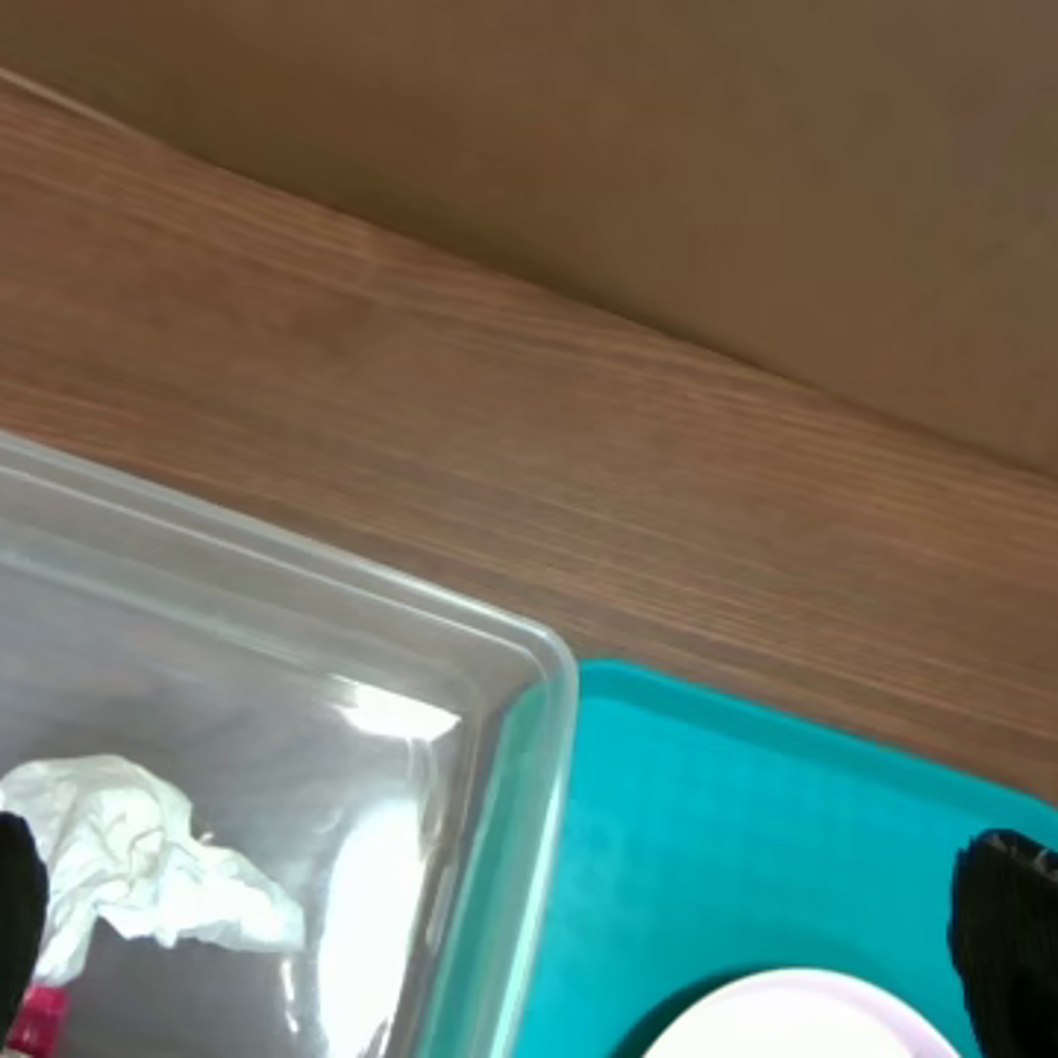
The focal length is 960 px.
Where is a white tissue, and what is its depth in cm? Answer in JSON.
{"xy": [168, 886], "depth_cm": 31.9}
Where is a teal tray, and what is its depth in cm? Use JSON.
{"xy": [765, 836], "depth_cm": 42.7}
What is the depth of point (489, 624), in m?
0.32
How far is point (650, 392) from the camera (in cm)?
50.5
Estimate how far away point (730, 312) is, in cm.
49.7
